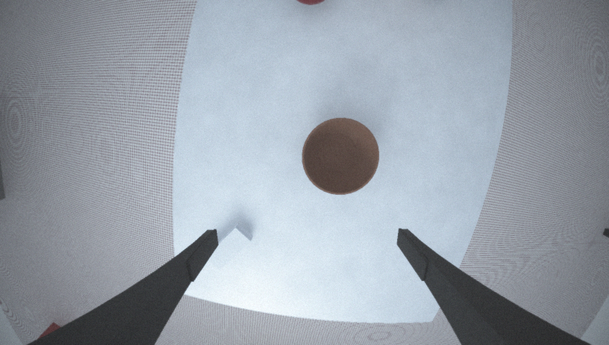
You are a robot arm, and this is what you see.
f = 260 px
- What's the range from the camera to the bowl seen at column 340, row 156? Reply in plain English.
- The depth is 431 millimeters.
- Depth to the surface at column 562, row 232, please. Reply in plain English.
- Estimated at 1267 millimeters.
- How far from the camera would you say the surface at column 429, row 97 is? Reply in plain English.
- Approximately 410 millimeters.
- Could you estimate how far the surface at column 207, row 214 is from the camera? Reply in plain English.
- 462 millimeters from the camera.
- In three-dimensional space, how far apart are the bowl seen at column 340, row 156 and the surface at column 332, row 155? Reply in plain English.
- Estimated: 13 millimeters.
